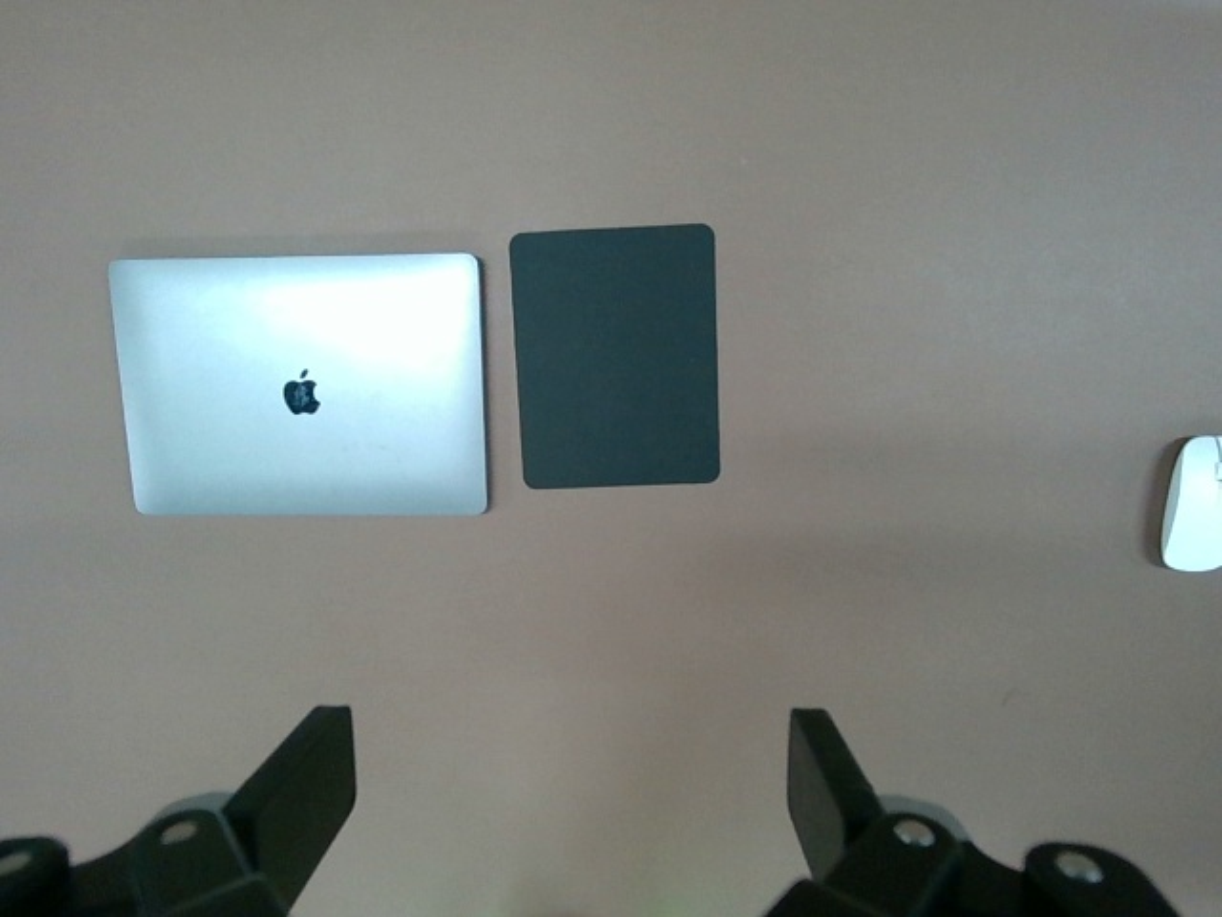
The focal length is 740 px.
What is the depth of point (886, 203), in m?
0.582
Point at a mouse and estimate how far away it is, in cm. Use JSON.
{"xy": [1192, 503], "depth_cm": 59.1}
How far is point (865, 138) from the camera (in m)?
0.575
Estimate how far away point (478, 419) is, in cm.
60.9
